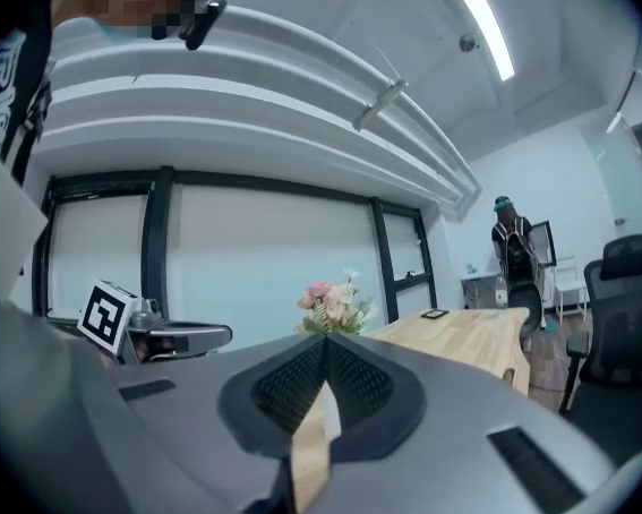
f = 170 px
Input: Point 298,211 from point 354,110, distance? Answer in m.
Output: 0.758
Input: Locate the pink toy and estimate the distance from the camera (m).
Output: Not visible
Input: Give the pixel coordinates of the flowers.
Output: 333,305
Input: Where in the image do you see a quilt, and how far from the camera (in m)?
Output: Not visible
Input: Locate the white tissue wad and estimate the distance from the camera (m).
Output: Not found
